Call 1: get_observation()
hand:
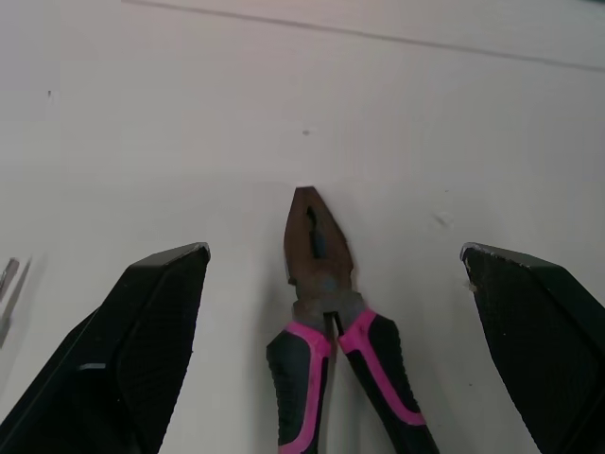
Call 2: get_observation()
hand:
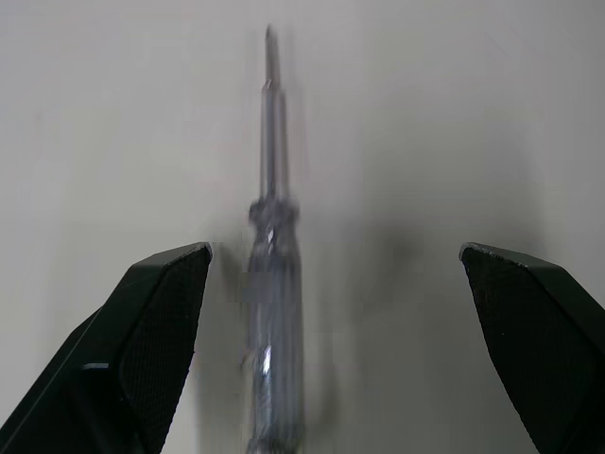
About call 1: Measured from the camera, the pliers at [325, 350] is 12.9 cm away.
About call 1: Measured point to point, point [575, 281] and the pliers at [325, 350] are 8.0 cm apart.
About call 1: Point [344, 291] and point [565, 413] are 8.6 cm apart.
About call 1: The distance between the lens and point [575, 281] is 7.0 cm.
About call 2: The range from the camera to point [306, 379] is 10.1 cm.
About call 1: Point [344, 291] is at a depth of 14.3 cm.
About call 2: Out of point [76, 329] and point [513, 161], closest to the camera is point [76, 329].
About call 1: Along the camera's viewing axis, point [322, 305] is 13.9 cm out.
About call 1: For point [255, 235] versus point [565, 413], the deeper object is point [255, 235].
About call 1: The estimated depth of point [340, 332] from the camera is 13.5 cm.
